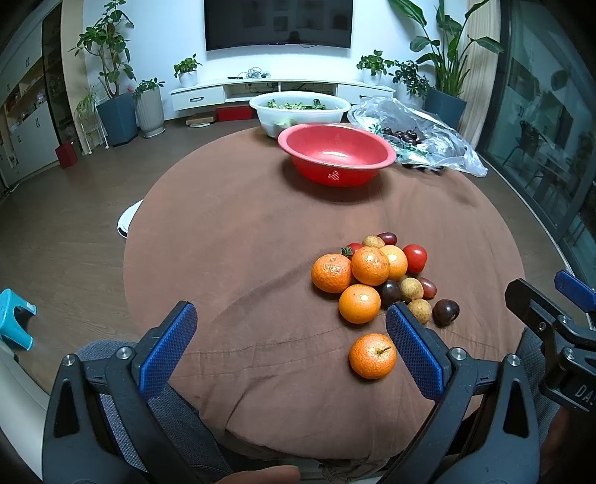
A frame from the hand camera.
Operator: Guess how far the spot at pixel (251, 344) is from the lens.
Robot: 0.18 metres.
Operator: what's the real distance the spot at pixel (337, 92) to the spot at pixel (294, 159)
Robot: 1.79 metres.
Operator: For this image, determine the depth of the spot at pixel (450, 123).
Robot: 1.62 metres.
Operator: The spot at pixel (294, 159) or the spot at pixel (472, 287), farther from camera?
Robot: The spot at pixel (294, 159).
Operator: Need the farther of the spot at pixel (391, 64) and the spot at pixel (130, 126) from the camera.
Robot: The spot at pixel (130, 126).
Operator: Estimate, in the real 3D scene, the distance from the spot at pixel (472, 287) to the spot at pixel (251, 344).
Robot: 0.27 metres.
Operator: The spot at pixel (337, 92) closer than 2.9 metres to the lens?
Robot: Yes.
